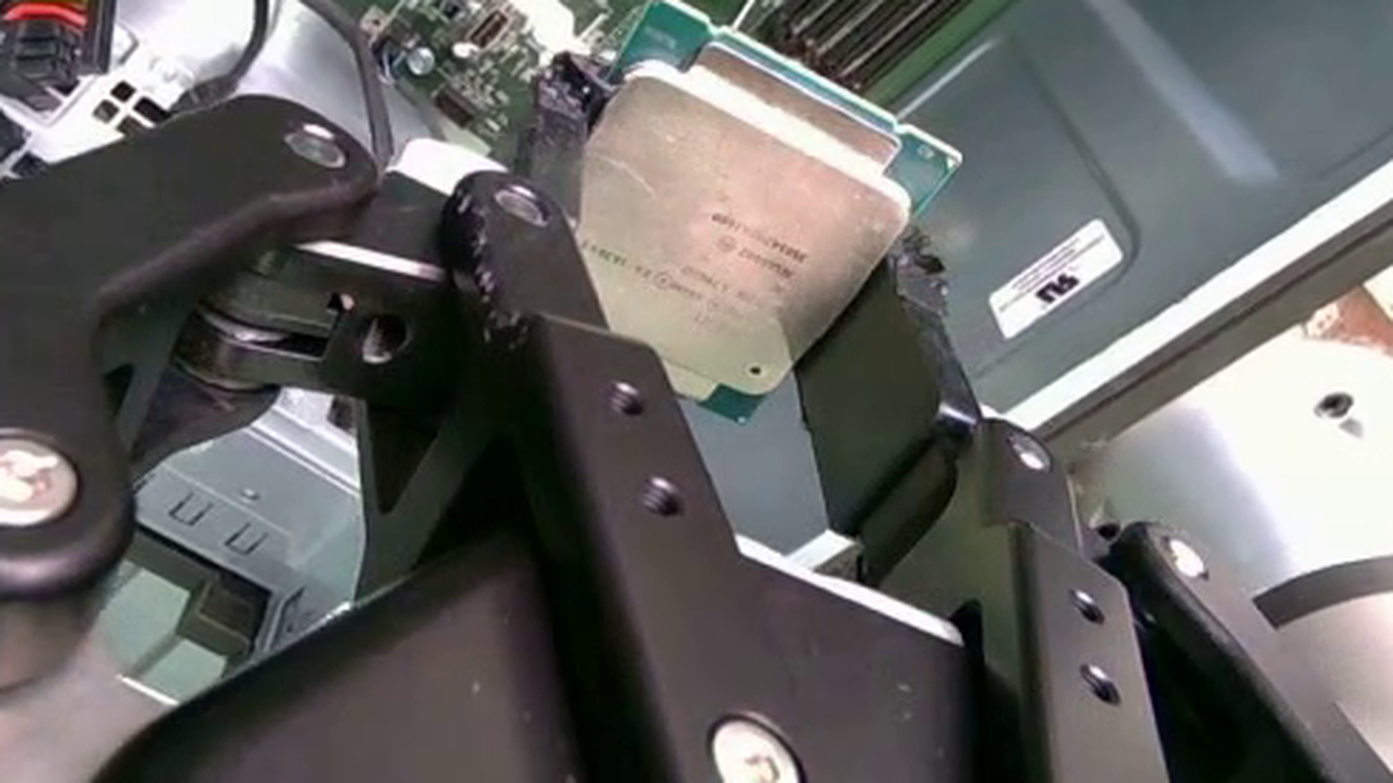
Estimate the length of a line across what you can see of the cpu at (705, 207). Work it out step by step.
True size ≈ 4.1 cm
Endpoints: (585, 138), (855, 294)
Size in the image = √((855 − 585)² + (294 − 138)²) = 312 px
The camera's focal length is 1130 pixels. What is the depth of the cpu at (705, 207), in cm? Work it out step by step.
Depth = focal length × true size ÷ size in the image = 1130 × 4.1 ÷ 312 = 14.8 cm
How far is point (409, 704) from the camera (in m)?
0.065
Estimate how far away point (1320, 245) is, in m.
0.189
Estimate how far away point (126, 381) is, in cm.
8.8
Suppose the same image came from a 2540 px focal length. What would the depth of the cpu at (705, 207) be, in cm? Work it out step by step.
Depth = focal length × true size ÷ size in the image = 2540 × 4.1 ÷ 312 = 33.4 cm
